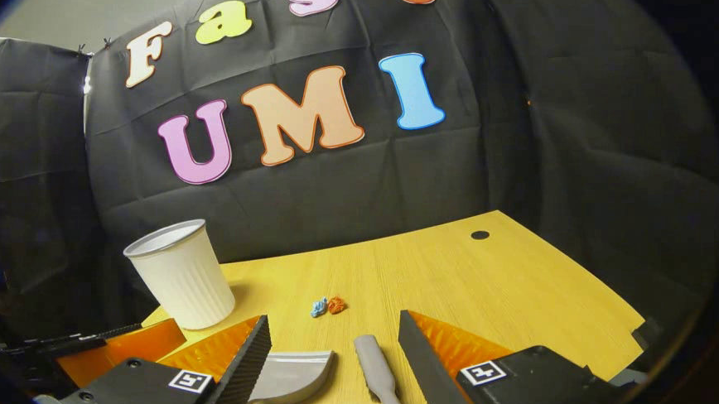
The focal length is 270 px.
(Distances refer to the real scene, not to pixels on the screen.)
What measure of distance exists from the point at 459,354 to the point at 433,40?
1.055 meters

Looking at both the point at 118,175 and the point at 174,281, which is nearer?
the point at 174,281

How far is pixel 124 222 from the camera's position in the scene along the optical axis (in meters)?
0.873

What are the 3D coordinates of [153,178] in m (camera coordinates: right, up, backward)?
(-0.837, 0.113, -0.844)

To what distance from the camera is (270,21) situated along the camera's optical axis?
2.415 feet

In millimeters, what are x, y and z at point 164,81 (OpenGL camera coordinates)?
(-776, 568, -755)

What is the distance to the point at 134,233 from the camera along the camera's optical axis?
2.921 ft

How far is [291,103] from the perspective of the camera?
2.702ft

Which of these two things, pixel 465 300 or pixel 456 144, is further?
pixel 456 144

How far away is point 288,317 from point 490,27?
138.2 cm

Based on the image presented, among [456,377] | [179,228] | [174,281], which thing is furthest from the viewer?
[179,228]

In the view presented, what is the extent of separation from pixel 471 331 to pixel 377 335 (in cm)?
18.8

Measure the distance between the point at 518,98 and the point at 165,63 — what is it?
146.4 centimetres

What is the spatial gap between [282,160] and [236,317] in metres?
0.588

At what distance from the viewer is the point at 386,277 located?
68.5cm

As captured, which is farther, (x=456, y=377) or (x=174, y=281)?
(x=174, y=281)

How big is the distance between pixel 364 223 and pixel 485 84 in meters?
0.766

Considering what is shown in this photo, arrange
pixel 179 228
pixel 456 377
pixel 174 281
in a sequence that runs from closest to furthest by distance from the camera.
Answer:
pixel 456 377
pixel 174 281
pixel 179 228

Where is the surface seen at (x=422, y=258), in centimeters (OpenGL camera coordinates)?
(18.9, -18.8, -74.9)

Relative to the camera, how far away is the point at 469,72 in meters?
0.826

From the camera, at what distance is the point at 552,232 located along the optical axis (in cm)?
98.6

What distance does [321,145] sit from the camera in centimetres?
86.5

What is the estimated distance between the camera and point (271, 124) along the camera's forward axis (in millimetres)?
836
